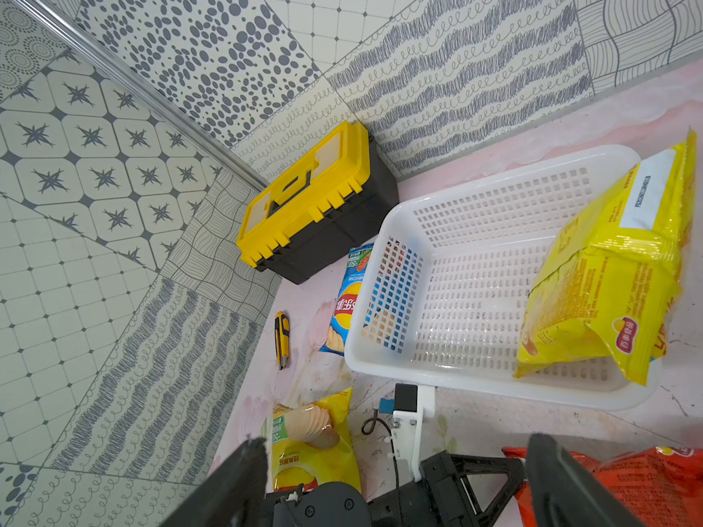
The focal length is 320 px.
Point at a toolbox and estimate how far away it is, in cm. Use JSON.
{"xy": [325, 206], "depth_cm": 62.4}
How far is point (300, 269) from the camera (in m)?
0.774
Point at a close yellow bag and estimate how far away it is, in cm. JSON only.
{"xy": [604, 294], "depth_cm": 22.2}
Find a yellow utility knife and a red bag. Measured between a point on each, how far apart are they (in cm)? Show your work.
Yellow utility knife: at (283, 327), depth ~ 75.6 cm
Red bag: at (662, 479), depth ~ 25.2 cm
Difference in the image plane ~ 46.8 cm
Depth difference = 75.6 - 25.2 = 50.4 cm
Total distance = sqrt(difference in the image plane**2 + depth difference**2) = sqrt(46.8**2 + 50.4**2) = 68.8 cm
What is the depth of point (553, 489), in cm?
7.5
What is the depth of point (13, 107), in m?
0.579
